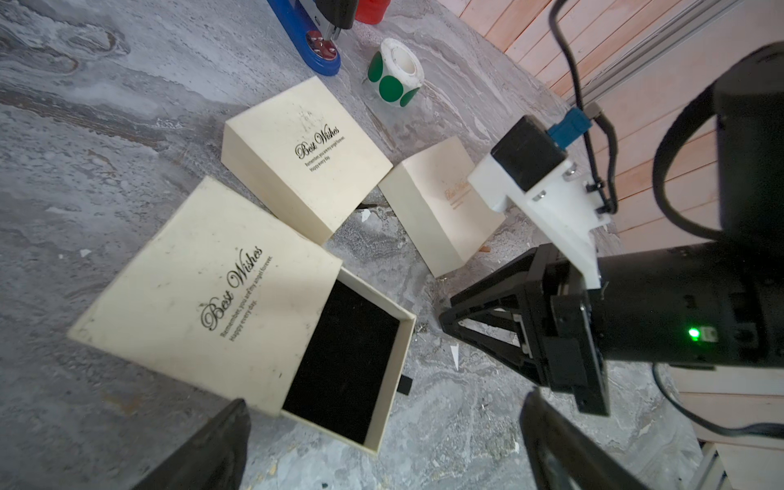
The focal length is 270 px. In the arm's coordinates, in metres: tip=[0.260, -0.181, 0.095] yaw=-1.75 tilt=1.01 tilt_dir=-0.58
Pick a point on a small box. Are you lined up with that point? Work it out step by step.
Small box: at (300, 154)
Spot straight below the gripper: (322, 399)
Offset right in the image ≈ -0.031 m
Offset up in the image ≈ 0.123 m
Image right, in the arm's axes = (cos(yaw), sin(yaw)) = (cos(-1.75), sin(-1.75)) = (-0.178, -0.984)
Image up, in the arm's axes = (-sin(yaw), cos(yaw)) = (0.984, -0.178)
Move = offset right * image right + offset up * image up = -0.031 * (-0.178, -0.984) + 0.123 * (0.984, -0.178) = (0.127, 0.009) m
Goal = tip + move = (0.260, -0.181) + (0.127, 0.009) = (0.387, -0.172) m
Length of the move = sqrt(0.127^2 + 0.009^2) = 0.127 m
Lined up (within 0.02 m)? 0.127 >= 0.02, so no
